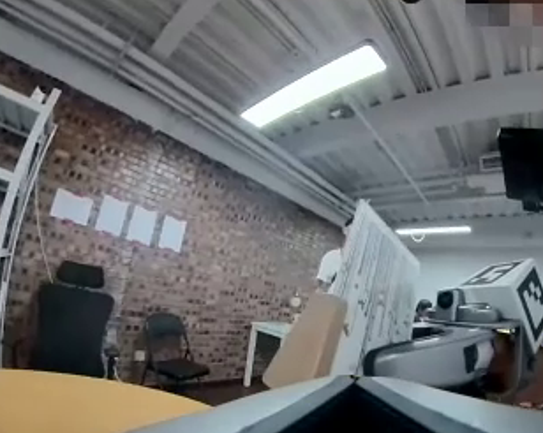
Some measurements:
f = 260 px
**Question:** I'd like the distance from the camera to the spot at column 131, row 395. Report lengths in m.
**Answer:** Somewhere near 0.73 m.

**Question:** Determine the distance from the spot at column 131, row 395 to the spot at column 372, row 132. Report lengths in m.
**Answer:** I get 2.71 m.

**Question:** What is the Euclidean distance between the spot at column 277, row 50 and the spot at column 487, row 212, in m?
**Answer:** About 3.96 m.

